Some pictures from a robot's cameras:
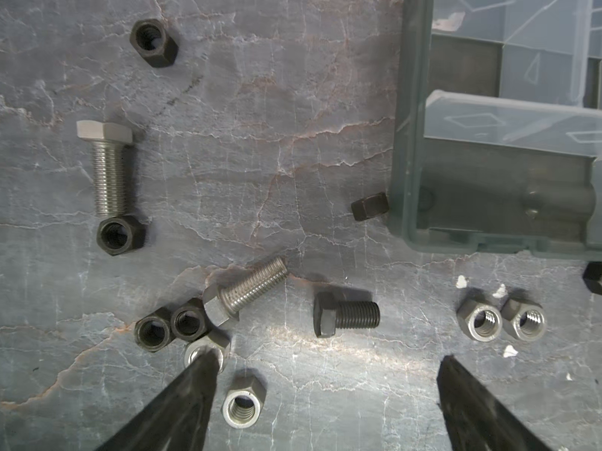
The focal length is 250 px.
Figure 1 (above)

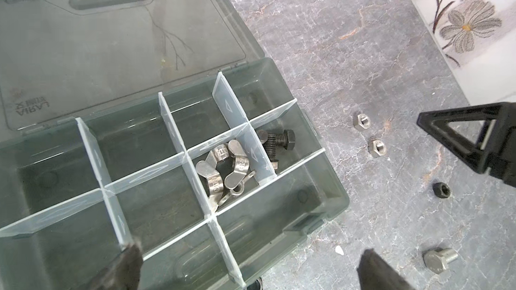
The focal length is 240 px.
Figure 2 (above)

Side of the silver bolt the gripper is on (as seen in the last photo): left
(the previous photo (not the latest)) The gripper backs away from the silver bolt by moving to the right.
